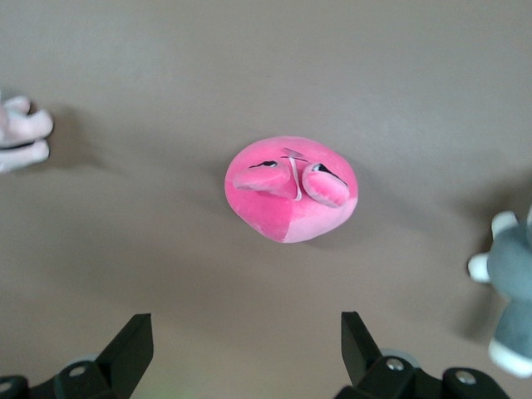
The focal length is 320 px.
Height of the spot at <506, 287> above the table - 6 centimetres.
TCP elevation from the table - 38 centimetres.
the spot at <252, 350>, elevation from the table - 0 centimetres.
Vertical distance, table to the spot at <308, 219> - 13 centimetres.
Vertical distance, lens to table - 53 centimetres.
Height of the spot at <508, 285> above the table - 7 centimetres.
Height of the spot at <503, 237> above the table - 4 centimetres.
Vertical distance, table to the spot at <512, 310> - 8 centimetres.
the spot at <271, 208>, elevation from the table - 14 centimetres.
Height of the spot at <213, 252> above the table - 0 centimetres.
